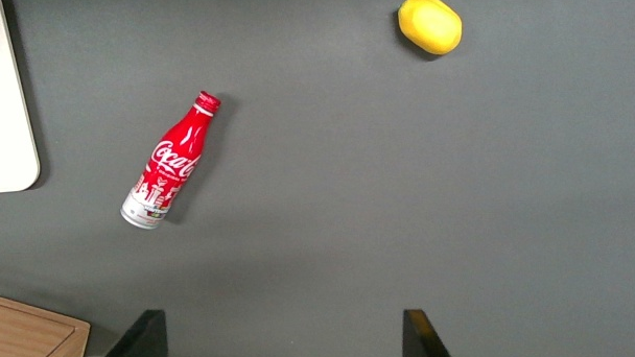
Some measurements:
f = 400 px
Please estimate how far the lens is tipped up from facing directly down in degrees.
13

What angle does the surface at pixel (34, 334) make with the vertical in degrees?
2

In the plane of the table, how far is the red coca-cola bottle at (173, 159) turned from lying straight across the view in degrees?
56

